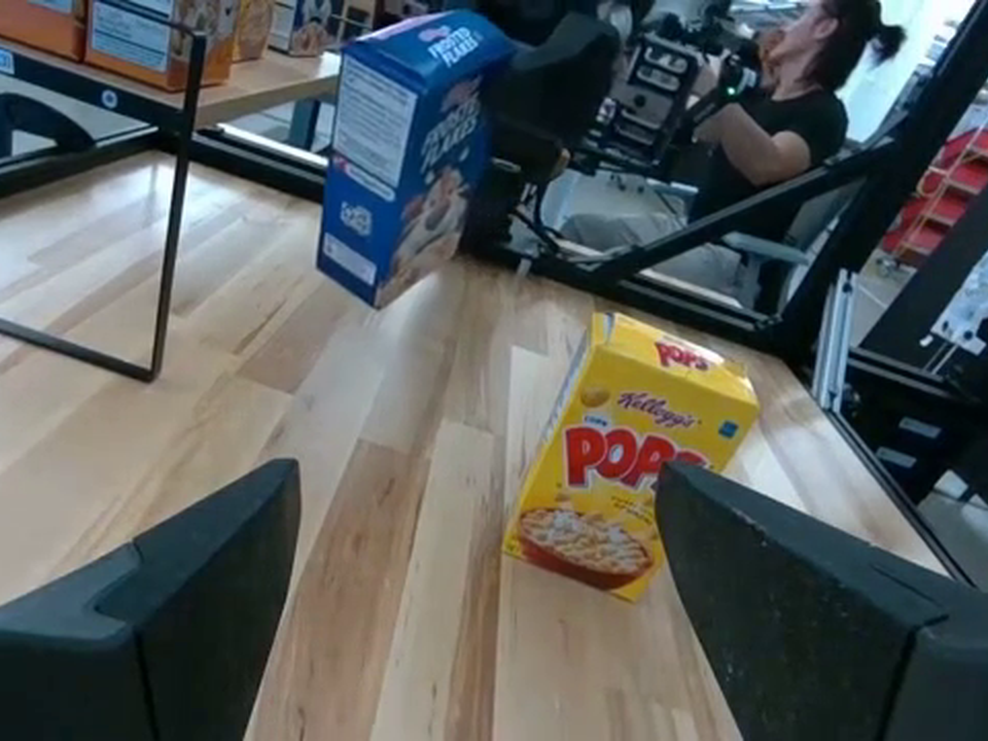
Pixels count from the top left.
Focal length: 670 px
claw alignment to the orange box located at (136, 44) - Left: 14.2 cm, then up: 9.5 cm
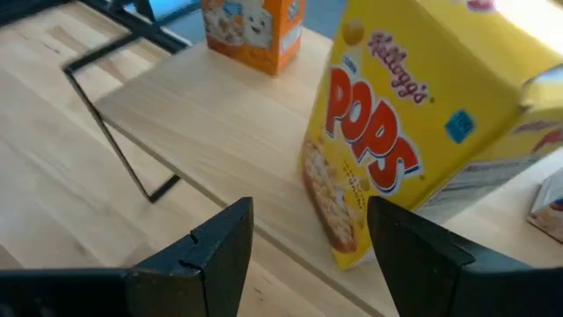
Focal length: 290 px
claw alignment to the box located at (252, 26) - Left: 3.6 cm, then up: 7.3 cm
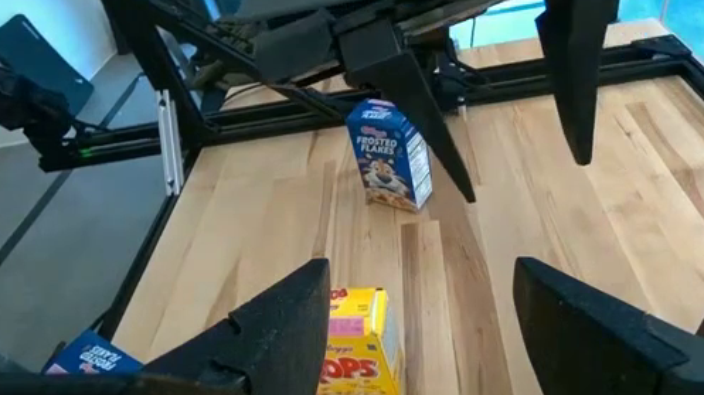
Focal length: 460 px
claw alignment to the blue box located at (89, 357) - Left: 22.0 cm, then down: 16.4 cm
